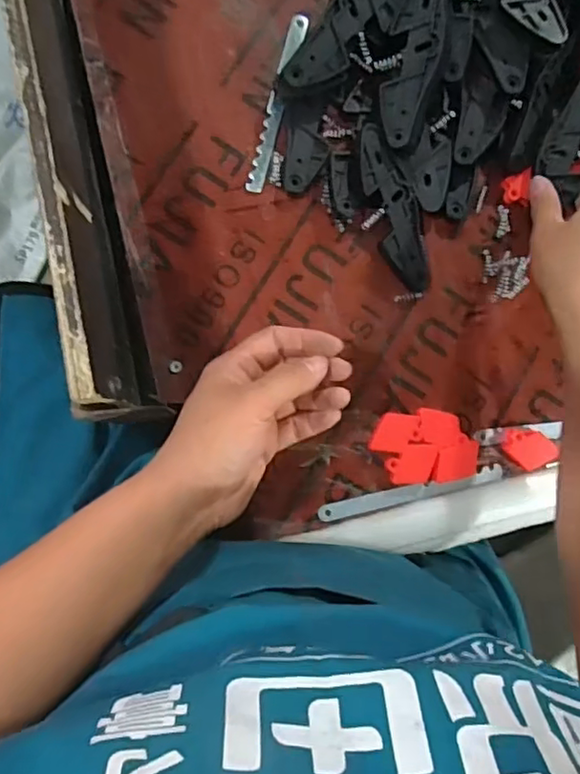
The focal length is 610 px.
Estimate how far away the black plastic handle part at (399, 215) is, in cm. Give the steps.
Opposite edges: (370, 121), (419, 294)
Real size ≈ 14.0 cm
Apparent size = √((419 - 370)² + (294 - 121)²) = 180 px
Depth = focal length × real size / apparent size = 610 × 14.0 / 180 = 47.4 cm
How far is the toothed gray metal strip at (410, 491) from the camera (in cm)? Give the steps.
Opposite edges: (318, 516), (504, 469)
Real size ≈ 14.8 cm
Apparent size = √((504 - 318)² + (516 - 469)²) = 192 px
Depth = focal length × real size / apparent size = 610 × 14.8 / 192 = 47.0 cm
